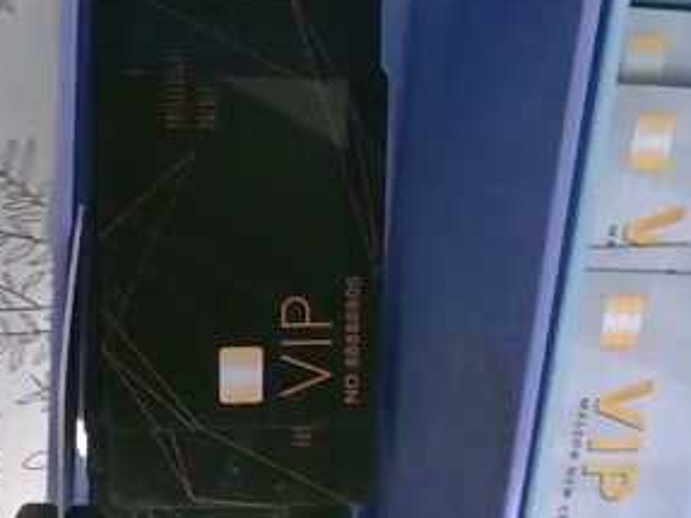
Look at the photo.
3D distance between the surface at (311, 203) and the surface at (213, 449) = 50mm.
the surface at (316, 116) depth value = 202mm.
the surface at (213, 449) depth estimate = 197mm.
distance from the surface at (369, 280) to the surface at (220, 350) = 32mm.
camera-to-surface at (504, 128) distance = 185mm.
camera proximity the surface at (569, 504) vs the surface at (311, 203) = The surface at (311, 203).
